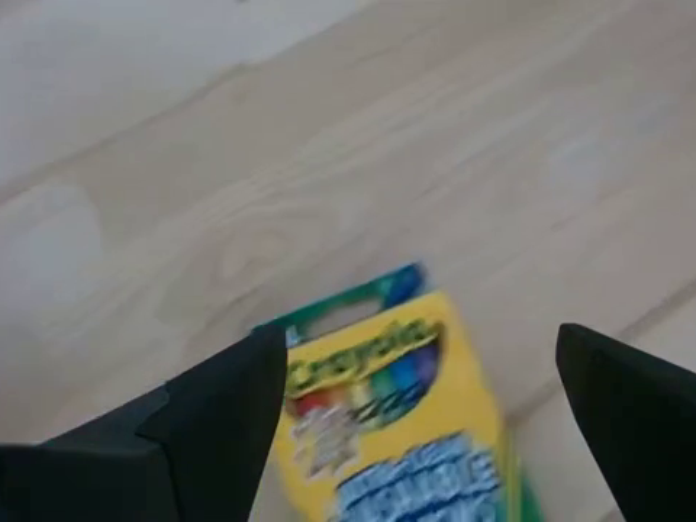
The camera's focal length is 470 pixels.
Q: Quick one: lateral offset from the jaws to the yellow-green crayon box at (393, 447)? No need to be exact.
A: 7 millimetres to the left
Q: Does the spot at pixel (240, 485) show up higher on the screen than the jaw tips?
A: no
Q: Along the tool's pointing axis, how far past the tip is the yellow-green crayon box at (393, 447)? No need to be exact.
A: 23 millimetres
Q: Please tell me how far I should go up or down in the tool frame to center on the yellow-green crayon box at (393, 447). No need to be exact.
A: 49 millimetres down
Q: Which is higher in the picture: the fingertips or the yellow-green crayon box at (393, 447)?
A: the fingertips
